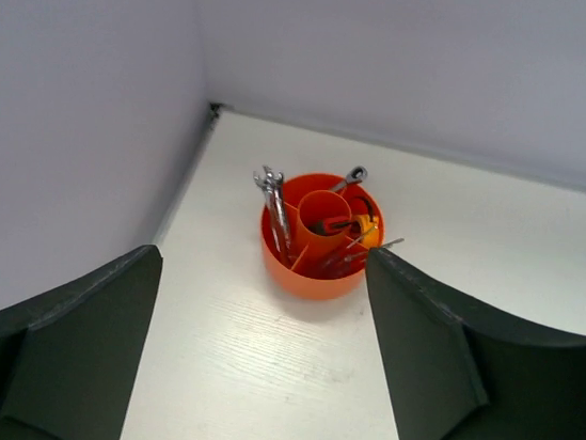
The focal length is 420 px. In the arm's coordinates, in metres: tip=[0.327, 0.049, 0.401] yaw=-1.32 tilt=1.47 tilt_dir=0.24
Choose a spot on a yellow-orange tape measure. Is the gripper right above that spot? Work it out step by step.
Yellow-orange tape measure: at (367, 231)
Where the gripper would land: (262, 410)
Error right in the image: about 0.121 m
Error up in the image: about 0.185 m
Image right, in the arm's axes = (cos(yaw), sin(yaw)) = (cos(-1.32), sin(-1.32)) = (0.248, -0.969)
Image up, in the arm's axes = (-sin(yaw), cos(yaw)) = (0.969, 0.248)
Move = error right * image right + error up * image up = 0.121 * (0.248, -0.969) + 0.185 * (0.969, 0.248) = (0.209, -0.071) m
Goal = tip + move = (0.327, 0.049) + (0.209, -0.071) = (0.536, -0.022) m
Distance to move = sqrt(0.209^2 + (-0.071)^2) = 0.221 m
Lined up (within 0.02 m)? 0.221 >= 0.02, so no
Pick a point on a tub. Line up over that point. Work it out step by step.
Tub: at (317, 254)
Where the gripper would land: (262, 410)
Error right in the image: about 0.060 m
Error up in the image: about 0.158 m
Image right, in the arm's axes = (cos(yaw), sin(yaw)) = (cos(-1.32), sin(-1.32)) = (0.248, -0.969)
Image up, in the arm's axes = (-sin(yaw), cos(yaw)) = (0.969, 0.248)
Move = error right * image right + error up * image up = 0.060 * (0.248, -0.969) + 0.158 * (0.969, 0.248) = (0.168, -0.019) m
Goal = tip + move = (0.327, 0.049) + (0.168, -0.019) = (0.495, 0.030) m
Distance to move = sqrt(0.168^2 + (-0.019)^2) = 0.169 m
Lined up already (within 0.02 m)? 0.169 >= 0.02, so no
